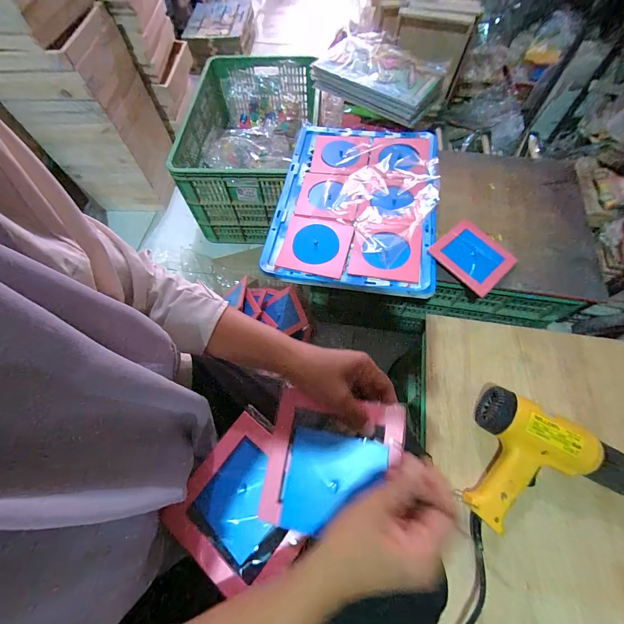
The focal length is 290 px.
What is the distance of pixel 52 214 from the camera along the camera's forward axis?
19.2 centimetres

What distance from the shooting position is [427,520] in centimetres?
22.5

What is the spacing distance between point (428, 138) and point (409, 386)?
0.626 meters

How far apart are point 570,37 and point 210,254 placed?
1.614m

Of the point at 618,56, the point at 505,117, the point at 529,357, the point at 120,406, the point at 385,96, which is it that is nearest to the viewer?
the point at 120,406

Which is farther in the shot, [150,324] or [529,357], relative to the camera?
[529,357]

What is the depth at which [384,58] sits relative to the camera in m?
0.810

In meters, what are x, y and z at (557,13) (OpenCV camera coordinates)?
(0.984, -1.195, 1.177)

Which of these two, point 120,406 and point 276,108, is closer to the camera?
point 120,406

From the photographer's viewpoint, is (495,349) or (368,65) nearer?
(495,349)

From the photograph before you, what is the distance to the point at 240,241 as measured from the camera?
1065 millimetres

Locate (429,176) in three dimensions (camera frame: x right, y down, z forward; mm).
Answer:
(274, -317, 685)

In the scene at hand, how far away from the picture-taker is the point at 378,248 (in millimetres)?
616

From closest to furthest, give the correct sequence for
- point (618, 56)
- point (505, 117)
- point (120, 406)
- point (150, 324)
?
point (120, 406) < point (150, 324) < point (618, 56) < point (505, 117)

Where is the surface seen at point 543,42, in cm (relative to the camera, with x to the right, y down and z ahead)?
(93.4, -108.8, 118.6)

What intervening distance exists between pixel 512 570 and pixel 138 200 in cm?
139.7

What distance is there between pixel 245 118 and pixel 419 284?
3.320 feet

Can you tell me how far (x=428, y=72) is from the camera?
0.839 meters

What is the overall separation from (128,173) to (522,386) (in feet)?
4.119

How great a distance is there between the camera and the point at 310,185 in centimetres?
72.8

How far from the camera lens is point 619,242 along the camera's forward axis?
76.9cm

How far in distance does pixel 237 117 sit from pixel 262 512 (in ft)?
4.276

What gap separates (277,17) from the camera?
200.2 centimetres
